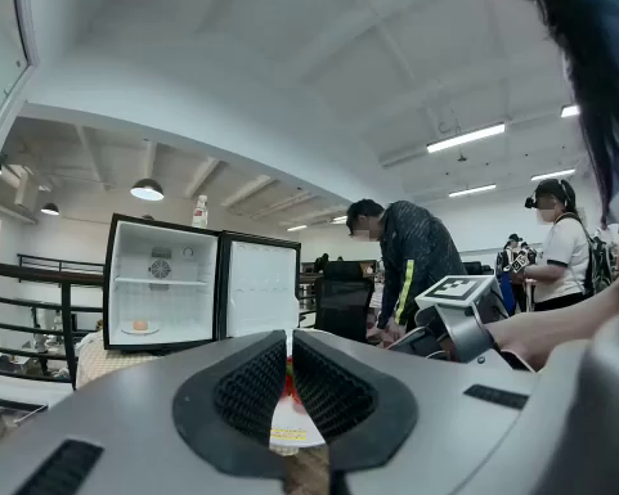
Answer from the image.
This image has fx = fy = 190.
Tell me which of the surface at x=363, y=368 and the surface at x=340, y=219 is more distant from the lens. -> Looks like the surface at x=340, y=219.
Estimate the real-world distance between the surface at x=255, y=166 and the surface at x=203, y=122. -> Approximately 0.68 m.
Work out whether the surface at x=203, y=122 or the surface at x=255, y=166 is the more distant one. -> The surface at x=255, y=166, by depth.
Given the surface at x=285, y=81 and the surface at x=167, y=244, return the one farther from the camera. -> The surface at x=285, y=81 is farther.
How far does the surface at x=399, y=73 lie from the point of view of this shot? -> Estimated at 2.04 m.
What distance is there between the surface at x=363, y=368 and the surface at x=167, y=244? -> Roughly 0.95 m.
